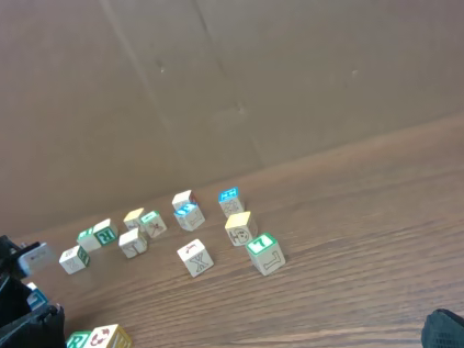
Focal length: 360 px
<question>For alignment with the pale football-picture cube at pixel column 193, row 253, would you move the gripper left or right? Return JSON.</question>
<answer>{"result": "left"}</answer>
